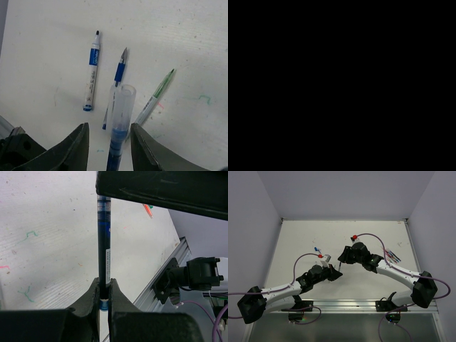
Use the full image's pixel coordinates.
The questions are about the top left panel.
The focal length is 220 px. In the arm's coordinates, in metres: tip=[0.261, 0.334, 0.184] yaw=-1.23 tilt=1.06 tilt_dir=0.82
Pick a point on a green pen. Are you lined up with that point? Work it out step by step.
Green pen: at (156, 97)
Spot straight below the gripper: (194, 107)
Gap right in the image ≈ -0.050 m
Gap up in the image ≈ 0.014 m
Image right, in the arm's axes = (cos(yaw), sin(yaw)) = (cos(-1.23), sin(-1.23)) = (0.334, -0.942)
Image up, in the arm's axes = (-sin(yaw), cos(yaw)) = (0.942, 0.334)
Move = gap right × image right + gap up × image up = -0.050 × (0.334, -0.942) + 0.014 × (0.942, 0.334) = (-0.004, 0.052) m
Goal = tip + move = (0.261, 0.334) + (-0.004, 0.052) = (0.257, 0.386) m
Length of the move = √((-0.004)² + 0.052²) = 0.052 m
Lined up (within 0.02 m)? 0.052 ≥ 0.02, so no
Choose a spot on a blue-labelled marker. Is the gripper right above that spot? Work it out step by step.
Blue-labelled marker: at (91, 71)
Spot straight below the gripper: (194, 107)
Gap right in the image ≈ -0.166 m
Gap up in the image ≈ 0.057 m
Image right, in the arm's axes = (cos(yaw), sin(yaw)) = (cos(-1.23), sin(-1.23)) = (0.334, -0.942)
Image up, in the arm's axes = (-sin(yaw), cos(yaw)) = (0.942, 0.334)
Move = gap right × image right + gap up × image up = -0.166 × (0.334, -0.942) + 0.057 × (0.942, 0.334) = (-0.002, 0.175) m
Goal = tip + move = (0.261, 0.334) + (-0.002, 0.175) = (0.259, 0.509) m
Length of the move = √((-0.002)² + 0.175²) = 0.175 m
Lined up (within 0.02 m)? 0.175 ≥ 0.02, so no
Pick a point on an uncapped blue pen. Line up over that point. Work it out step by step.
Uncapped blue pen: at (119, 70)
Spot straight below the gripper: (194, 107)
Gap right in the image ≈ -0.110 m
Gap up in the image ≈ 0.055 m
Image right, in the arm's axes = (cos(yaw), sin(yaw)) = (cos(-1.23), sin(-1.23)) = (0.334, -0.942)
Image up, in the arm's axes = (-sin(yaw), cos(yaw)) = (0.942, 0.334)
Move = gap right × image right + gap up × image up = -0.110 × (0.334, -0.942) + 0.055 × (0.942, 0.334) = (0.015, 0.122) m
Goal = tip + move = (0.261, 0.334) + (0.015, 0.122) = (0.276, 0.456) m
Length of the move = √(0.015² + 0.122²) = 0.123 m
Lined up before moving (within 0.02 m)? 0.123 ≥ 0.02, so no
